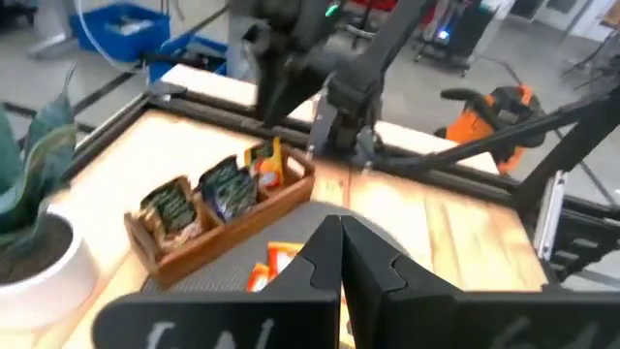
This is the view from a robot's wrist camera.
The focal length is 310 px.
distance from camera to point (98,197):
41.6 centimetres
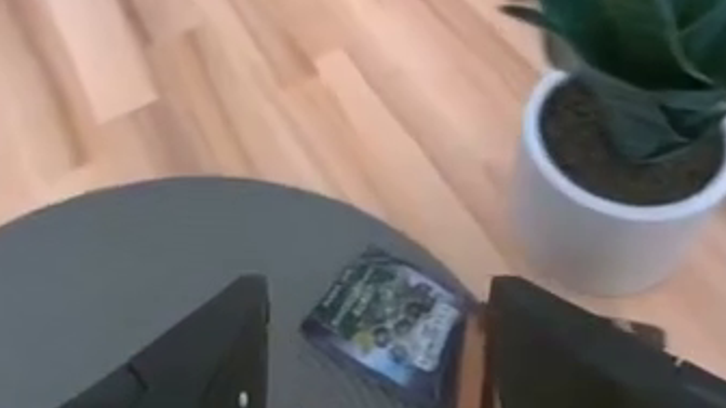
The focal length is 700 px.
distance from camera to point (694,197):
29.6 centimetres
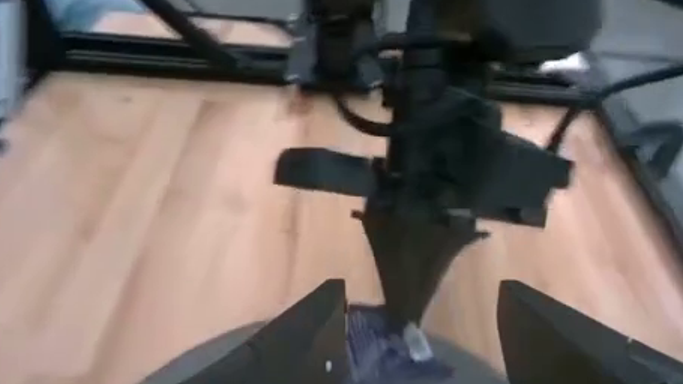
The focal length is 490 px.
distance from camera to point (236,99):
63.4 centimetres
